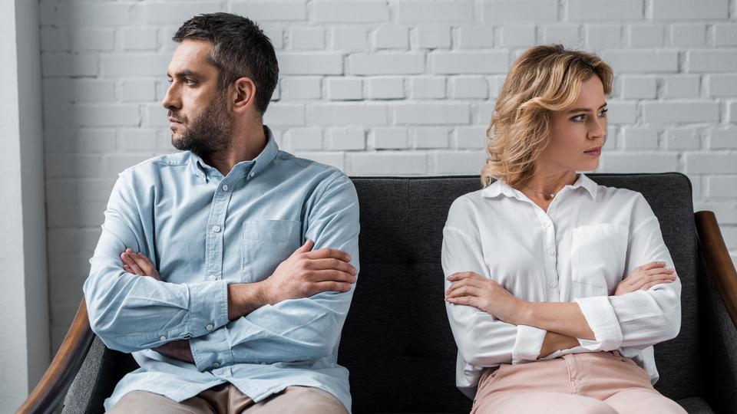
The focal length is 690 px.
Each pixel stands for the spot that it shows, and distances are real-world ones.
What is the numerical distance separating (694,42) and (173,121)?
1753mm

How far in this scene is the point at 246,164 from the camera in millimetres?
1756

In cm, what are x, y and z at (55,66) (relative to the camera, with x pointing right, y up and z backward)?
(-107, 48, -238)

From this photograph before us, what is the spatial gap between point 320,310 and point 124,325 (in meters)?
0.43

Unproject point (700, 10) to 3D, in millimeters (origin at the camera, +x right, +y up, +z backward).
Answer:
(1130, 670, -2357)

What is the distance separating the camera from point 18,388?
90.6 inches

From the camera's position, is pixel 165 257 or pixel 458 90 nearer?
pixel 165 257

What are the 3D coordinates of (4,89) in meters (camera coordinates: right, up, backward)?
(-1.17, 0.38, -2.23)

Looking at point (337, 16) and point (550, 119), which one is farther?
point (337, 16)

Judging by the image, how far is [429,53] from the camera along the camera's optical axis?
237 cm

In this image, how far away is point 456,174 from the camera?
2.41 m

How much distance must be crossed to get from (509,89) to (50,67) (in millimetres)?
1565

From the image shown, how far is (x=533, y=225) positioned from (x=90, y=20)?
5.41 ft

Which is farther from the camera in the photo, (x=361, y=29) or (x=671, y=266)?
(x=361, y=29)

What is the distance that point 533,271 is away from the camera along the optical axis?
1.70 m

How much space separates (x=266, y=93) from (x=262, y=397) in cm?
82

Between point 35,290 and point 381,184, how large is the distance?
127 centimetres

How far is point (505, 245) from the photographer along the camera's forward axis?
5.64ft

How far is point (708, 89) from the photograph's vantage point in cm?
237

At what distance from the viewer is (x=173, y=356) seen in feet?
5.32

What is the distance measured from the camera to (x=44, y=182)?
2.40 m
